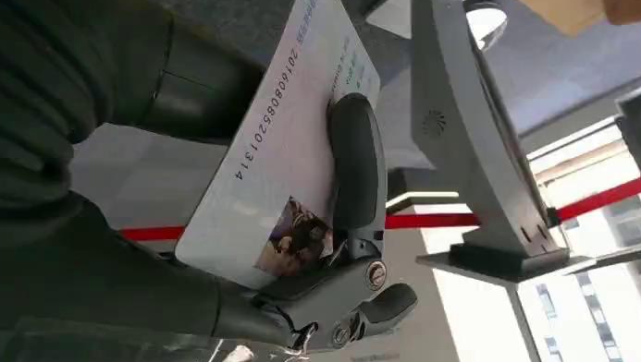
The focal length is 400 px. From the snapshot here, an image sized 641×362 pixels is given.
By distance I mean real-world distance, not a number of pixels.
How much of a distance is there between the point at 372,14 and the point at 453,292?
251.5 centimetres

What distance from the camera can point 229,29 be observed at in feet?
4.765

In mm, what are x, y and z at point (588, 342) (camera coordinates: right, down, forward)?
(2366, 1424, 3307)

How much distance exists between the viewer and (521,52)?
6.735 feet

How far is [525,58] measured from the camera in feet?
7.023

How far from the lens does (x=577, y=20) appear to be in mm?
456

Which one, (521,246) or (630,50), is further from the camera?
(630,50)

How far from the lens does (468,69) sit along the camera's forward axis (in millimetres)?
1360

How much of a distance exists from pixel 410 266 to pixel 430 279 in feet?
0.768

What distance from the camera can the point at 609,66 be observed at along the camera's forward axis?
8.249 ft

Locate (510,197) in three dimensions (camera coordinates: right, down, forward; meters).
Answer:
(0.570, 0.048, 1.161)

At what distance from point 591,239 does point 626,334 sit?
2.675ft

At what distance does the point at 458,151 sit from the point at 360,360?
3.140 meters

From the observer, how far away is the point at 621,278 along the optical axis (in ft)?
10.303

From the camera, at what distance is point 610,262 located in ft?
10.481

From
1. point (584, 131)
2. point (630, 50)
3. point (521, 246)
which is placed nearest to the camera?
point (521, 246)

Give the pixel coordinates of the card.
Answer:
(271, 170)

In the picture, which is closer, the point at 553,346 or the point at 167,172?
the point at 167,172
